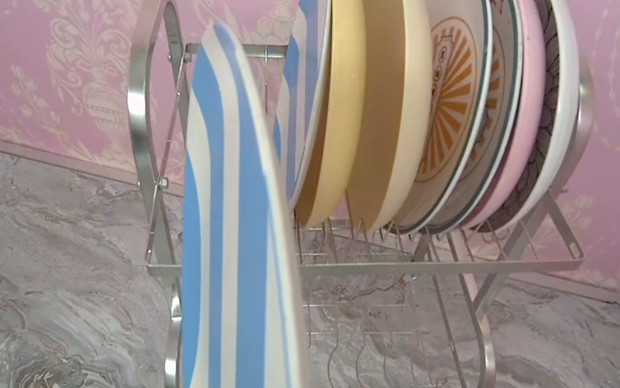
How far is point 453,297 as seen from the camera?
0.700m

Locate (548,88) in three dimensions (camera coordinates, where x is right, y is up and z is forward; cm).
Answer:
(14.6, 6.1, 29.5)

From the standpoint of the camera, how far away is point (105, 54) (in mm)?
676

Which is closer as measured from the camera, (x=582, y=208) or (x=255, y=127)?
(x=255, y=127)

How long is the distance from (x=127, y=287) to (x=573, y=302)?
64.5 cm

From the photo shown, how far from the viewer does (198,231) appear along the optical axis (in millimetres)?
169

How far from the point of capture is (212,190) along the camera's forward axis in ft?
0.505

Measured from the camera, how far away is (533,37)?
0.292 m

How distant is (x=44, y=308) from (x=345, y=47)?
0.558m

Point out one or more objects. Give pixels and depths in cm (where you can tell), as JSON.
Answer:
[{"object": "striped plate", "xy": [237, 284]}, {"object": "racked plates", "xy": [393, 100], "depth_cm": 29.7}]

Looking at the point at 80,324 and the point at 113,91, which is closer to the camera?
the point at 80,324

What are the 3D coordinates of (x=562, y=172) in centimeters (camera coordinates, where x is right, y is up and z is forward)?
(17.8, 1.5, 34.2)

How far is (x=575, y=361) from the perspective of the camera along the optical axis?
2.136 ft

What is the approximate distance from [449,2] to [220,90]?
26.0cm

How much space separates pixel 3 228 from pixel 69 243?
0.106 meters

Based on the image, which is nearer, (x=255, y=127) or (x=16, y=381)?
(x=255, y=127)

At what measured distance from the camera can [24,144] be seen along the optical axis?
84.6cm

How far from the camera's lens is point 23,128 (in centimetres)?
82.6
